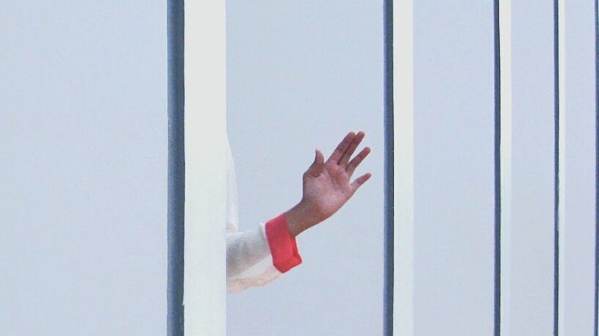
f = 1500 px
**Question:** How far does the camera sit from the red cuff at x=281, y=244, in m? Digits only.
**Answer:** 2.96

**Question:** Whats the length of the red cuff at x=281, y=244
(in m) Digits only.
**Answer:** 0.10

